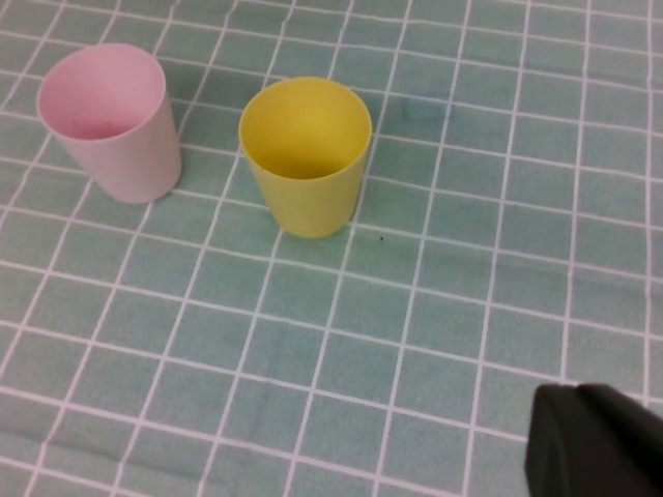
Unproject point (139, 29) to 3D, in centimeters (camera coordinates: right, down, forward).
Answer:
(-15.4, -19.0, 52.9)

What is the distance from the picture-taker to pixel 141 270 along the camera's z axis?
42.4cm

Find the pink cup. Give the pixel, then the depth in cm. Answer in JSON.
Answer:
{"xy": [110, 119], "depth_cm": 43.9}

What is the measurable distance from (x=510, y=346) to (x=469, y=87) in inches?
8.44

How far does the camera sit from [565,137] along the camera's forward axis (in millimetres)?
472

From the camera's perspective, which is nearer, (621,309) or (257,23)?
(621,309)

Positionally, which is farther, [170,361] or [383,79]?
[383,79]

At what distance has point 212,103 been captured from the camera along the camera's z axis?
19.29 inches

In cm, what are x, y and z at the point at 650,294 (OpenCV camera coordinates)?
(21.3, 2.6, 41.2)

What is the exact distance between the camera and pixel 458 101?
1.603 feet

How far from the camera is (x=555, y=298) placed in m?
0.411

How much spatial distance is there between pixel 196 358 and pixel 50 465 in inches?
3.99

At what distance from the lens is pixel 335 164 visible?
43.7cm

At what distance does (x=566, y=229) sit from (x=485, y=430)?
0.508ft

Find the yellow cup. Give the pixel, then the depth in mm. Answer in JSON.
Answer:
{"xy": [307, 156], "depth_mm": 436}

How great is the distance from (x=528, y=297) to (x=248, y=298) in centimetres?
18.4

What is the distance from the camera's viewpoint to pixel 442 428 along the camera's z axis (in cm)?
37.4

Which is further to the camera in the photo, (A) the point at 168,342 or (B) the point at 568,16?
(B) the point at 568,16

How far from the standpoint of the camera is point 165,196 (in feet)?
1.479
